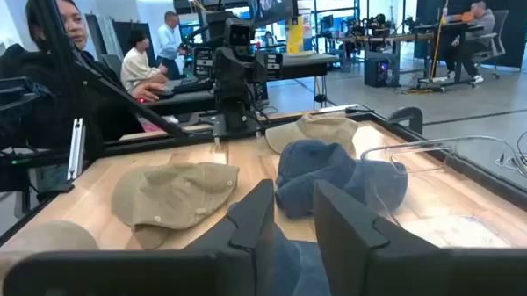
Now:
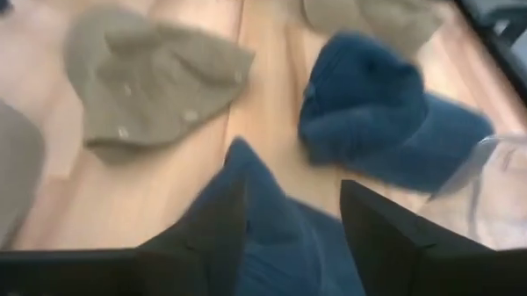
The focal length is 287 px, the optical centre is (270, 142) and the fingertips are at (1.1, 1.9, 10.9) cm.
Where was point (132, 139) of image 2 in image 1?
[164, 223]
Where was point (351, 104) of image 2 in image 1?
[306, 174]
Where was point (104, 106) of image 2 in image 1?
[146, 205]
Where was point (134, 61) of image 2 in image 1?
[161, 186]
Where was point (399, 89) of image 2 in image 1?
[332, 157]
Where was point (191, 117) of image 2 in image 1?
[201, 210]
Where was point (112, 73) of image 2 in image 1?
[149, 191]
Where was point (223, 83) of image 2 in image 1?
[220, 190]
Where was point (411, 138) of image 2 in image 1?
[349, 182]
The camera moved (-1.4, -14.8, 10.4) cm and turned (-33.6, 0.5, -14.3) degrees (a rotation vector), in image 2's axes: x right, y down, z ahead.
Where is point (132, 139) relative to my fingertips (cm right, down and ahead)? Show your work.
In image 1: (164, 223)
Lens distortion: small
With the camera's turn undone = (164, 223) rotated by (33.6, -0.5, 14.3) degrees = (162, 20)
Parallax in y = 20 - 139 = -119 px
Pixels from centre = 20 - 142 = -122 px
Depth = (focal length * move down - pixels from centre * move ahead) / parallax = (287 * (-14.8) - (-122) * 10.4) / (-119) = (-4247.6 - (-1268.8)) / (-119) = -2978.8 / (-119) = 25.0 cm
Right of the camera ~ -12.2 cm
Down from the camera ~ -0.3 cm
From the fingertips = (right, down, depth) - fingertips = (-12.2, -0.3, 25.0) - (1.1, 1.9, 10.9) = (-13.3, -2.2, 14.1) cm
Between the fingers? no
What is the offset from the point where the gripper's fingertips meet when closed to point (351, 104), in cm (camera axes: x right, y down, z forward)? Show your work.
In image 1: (306, 174)
Lens distortion: small
With the camera's turn undone = (306, 174) rotated by (33.6, -0.5, 14.3) degrees = (320, 6)
Parallax in y = 6 - 104 = -98 px
Pixels from centre = 6 - 142 = -136 px
Depth = (focal length * move down - pixels from centre * move ahead) / parallax = (287 * (-14.8) - (-136) * 10.4) / (-98) = (-4247.6 - (-1414.4)) / (-98) = -2833.2 / (-98) = 28.9 cm
Right of the camera = (x - centre x) * depth / focal length = (351 - 270) * 28.9 / 287 = 8.2 cm
Down from the camera = (y - centre y) * depth / focal length = (104 - 142) * 28.9 / 287 = -3.8 cm
From the fingertips = (right, down, depth) - fingertips = (8.2, -3.8, 28.9) - (1.1, 1.9, 10.9) = (7.1, -5.7, 18.0) cm
Between the fingers? no
